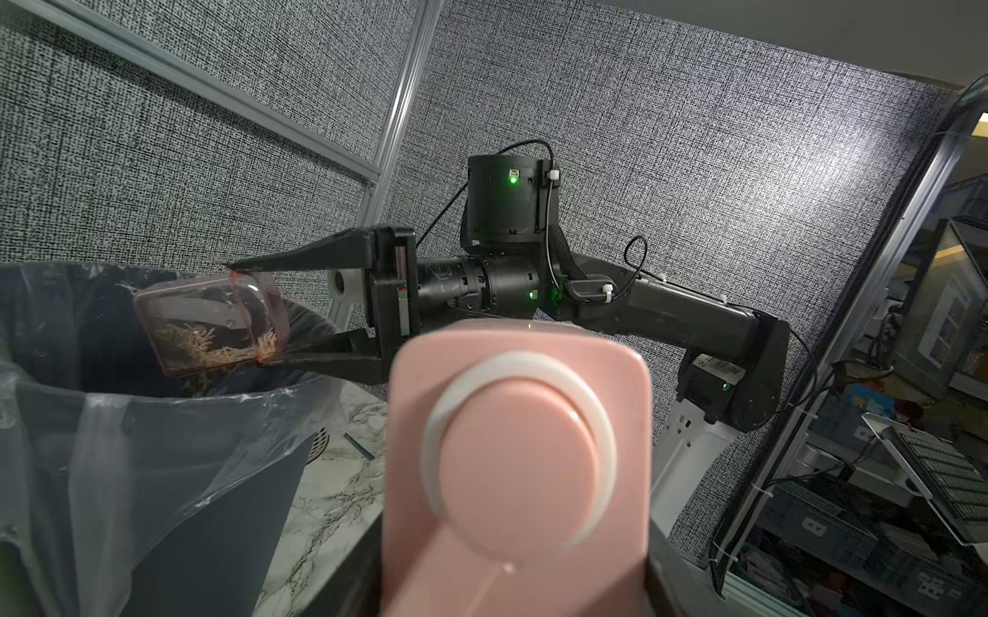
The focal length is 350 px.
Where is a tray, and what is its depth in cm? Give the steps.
Position in the image: (209, 325)
Endpoints: (204, 277), (221, 367)
Size in pixels = √((221 − 204)² + (367 − 277)²) = 92 px
Physical size ≈ 4.8 cm
Distance from the camera = focal length × physical size / size in pixels = 350 × 4.8 / 92 = 18.3 cm
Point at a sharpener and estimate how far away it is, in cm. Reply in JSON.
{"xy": [518, 453], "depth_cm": 6.2}
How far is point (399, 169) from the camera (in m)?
0.82
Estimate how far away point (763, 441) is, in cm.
66.3
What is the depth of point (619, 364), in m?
0.07
